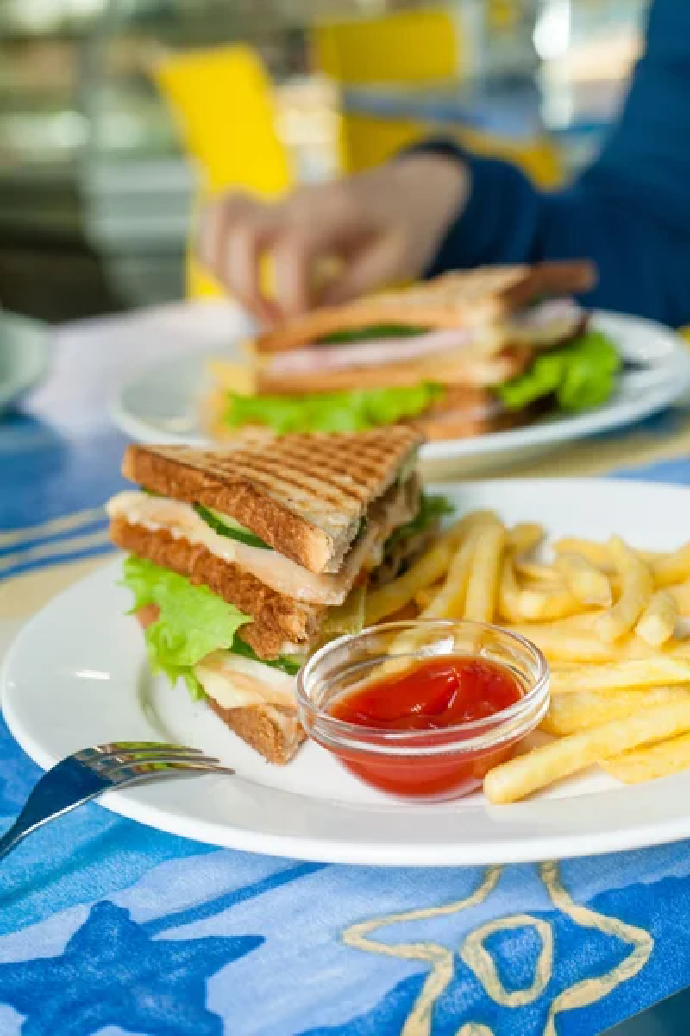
Question: In three-dimensional space, how far apart are the ham slice at (426, 344) and the toasted bread slice at (437, 303)?
Answer: 19 millimetres.

Question: depth from camera for the french fry at (566, 643)
1: 458 millimetres 2: 229 millimetres
Answer: 1

Question: How far is the background sandwich at (430, 356) away from the french fry at (566, 643)?
1: 907 millimetres 2: 264 millimetres 3: 489 millimetres
Answer: 2

Question: Which sits in front relative to the camera, the spot at pixel (309, 883) or the toasted bread slice at (437, 303)?
1: the spot at pixel (309, 883) 2: the toasted bread slice at (437, 303)
Answer: 1

Question: Estimate the camera's range to the background sandwich at (430, 356).
1: 1715 millimetres 2: 450 millimetres 3: 703 millimetres 4: 1098 millimetres
Answer: 3

